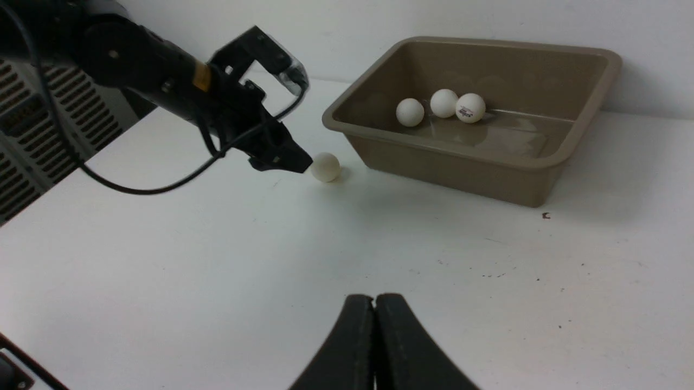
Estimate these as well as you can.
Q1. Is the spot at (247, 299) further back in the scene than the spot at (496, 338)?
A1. yes

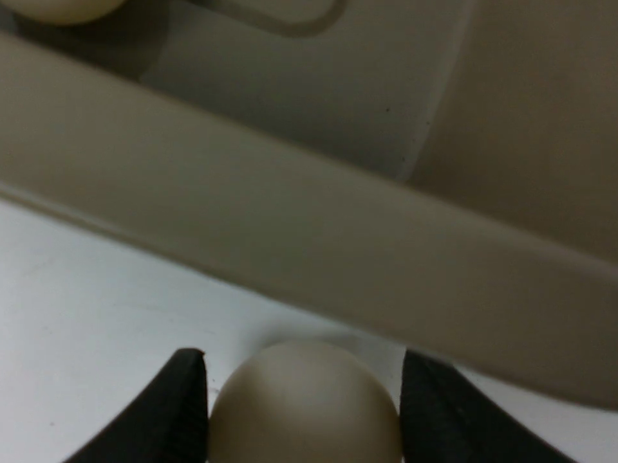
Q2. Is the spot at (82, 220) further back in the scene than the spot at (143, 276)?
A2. no

